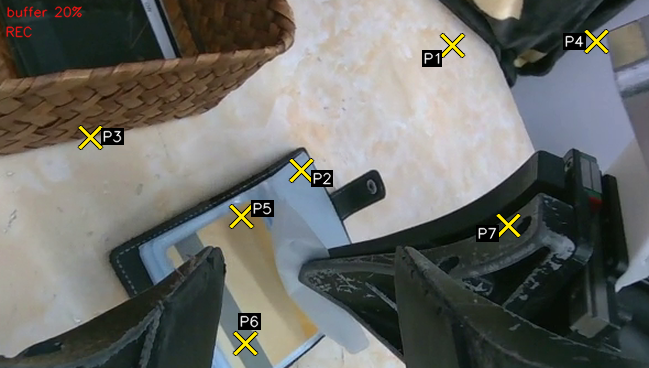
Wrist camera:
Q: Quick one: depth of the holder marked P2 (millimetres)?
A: approximately 310 millimetres
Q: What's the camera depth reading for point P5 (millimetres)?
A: approximately 263 millimetres
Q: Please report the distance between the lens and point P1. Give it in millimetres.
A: approximately 547 millimetres
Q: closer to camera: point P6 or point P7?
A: point P7
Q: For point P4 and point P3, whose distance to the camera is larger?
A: point P4
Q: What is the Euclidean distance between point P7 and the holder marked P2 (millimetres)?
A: approximately 164 millimetres
